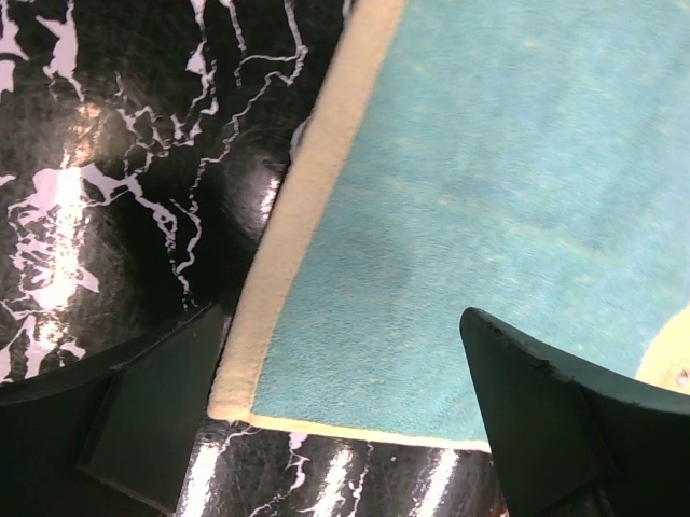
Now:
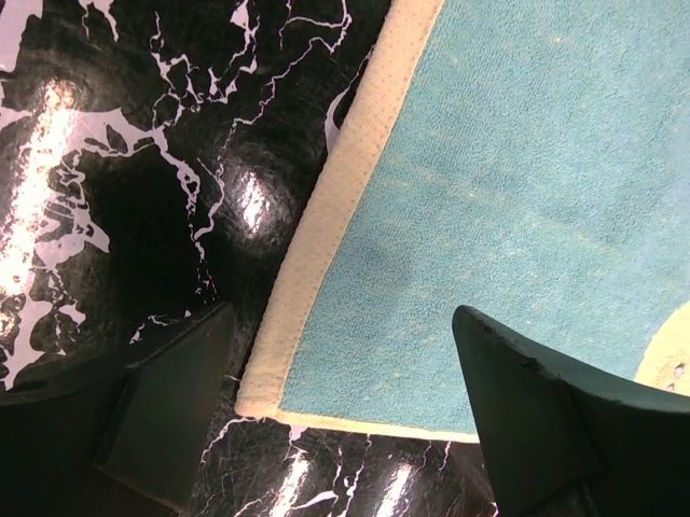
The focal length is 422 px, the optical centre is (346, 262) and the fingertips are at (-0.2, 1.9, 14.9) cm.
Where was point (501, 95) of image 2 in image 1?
[471, 101]
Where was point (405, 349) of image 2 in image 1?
[380, 355]
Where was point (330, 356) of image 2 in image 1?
[302, 362]
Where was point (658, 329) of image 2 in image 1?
[655, 335]
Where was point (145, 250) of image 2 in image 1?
[132, 287]
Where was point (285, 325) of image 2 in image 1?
[253, 332]
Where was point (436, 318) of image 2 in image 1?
[410, 325]
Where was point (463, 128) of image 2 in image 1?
[430, 136]
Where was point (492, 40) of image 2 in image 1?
[457, 47]
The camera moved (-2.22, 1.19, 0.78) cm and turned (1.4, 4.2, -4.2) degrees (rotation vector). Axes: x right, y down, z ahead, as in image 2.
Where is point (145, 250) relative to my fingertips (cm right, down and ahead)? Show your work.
Match in image 1: (132, 287)
Lens distortion: small
With the camera's turn undone = (132, 287) rotated by (-1.4, -4.2, 4.2) degrees = (90, 281)
Parallax in x = 90 - 145 = -55 px
Pixels from centre = 90 - 346 = -256 px
Depth = (focal length * move right - pixels from centre * move ahead) / parallax = (422 * (-2.22) - (-256) * 0.78) / (-55) = (-936.84 - (-199.68)) / (-55) = -737.16 / (-55) = 13.4 cm
Right of the camera = (x - centre x) * depth / focal length = (145 - 346) * 13.4 / 422 = -6.4 cm
Down from the camera = (y - centre y) * depth / focal length = (250 - 262) * 13.4 / 422 = -0.4 cm
Offset = (right, down, depth) - fingertips = (-6.4, -0.4, 13.4) - (-0.2, 1.9, 14.9) = (-6.2, -2.3, -1.5) cm
Would the fingertips close on that exact spot? no
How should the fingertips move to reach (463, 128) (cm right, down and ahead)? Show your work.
Match in image 1: (430, 136)
Lens distortion: small
With the camera's turn undone = (430, 136) rotated by (-1.4, -4.2, 4.2) degrees = (406, 154)
Parallax in x = 406 - 463 = -57 px
Pixels from centre = 406 - 346 = 60 px
Depth = (focal length * move right - pixels from centre * move ahead) / parallax = (422 * (-2.22) - 60 * 0.78) / (-57) = (-936.84 - 46.8) / (-57) = -983.64 / (-57) = 17.3 cm
Right of the camera = (x - centre x) * depth / focal length = (463 - 346) * 17.3 / 422 = 4.8 cm
Down from the camera = (y - centre y) * depth / focal length = (128 - 262) * 17.3 / 422 = -5.5 cm
Offset = (right, down, depth) - fingertips = (4.8, -5.5, 17.3) - (-0.2, 1.9, 14.9) = (5.0, -7.4, 2.4) cm
Would the fingertips close on that exact spot? no
